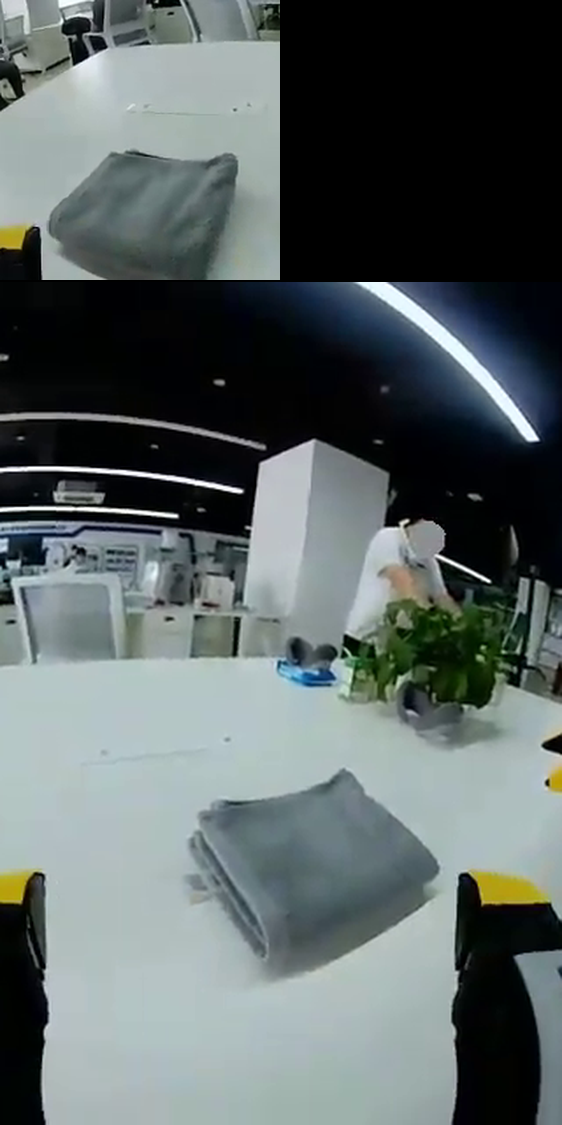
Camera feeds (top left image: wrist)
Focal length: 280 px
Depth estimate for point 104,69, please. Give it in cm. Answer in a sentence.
The depth of point 104,69 is 97.3 cm.
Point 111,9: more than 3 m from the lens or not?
No
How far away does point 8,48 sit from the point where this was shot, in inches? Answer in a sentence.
From the viewpoint of this photo, point 8,48 is 150.0 in away.
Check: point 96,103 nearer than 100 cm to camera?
Yes
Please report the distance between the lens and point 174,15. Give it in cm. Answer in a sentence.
Point 174,15 has a depth from the camera of 268.1 cm.
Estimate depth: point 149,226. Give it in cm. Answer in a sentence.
Measured from the camera, point 149,226 is 28.9 cm away.
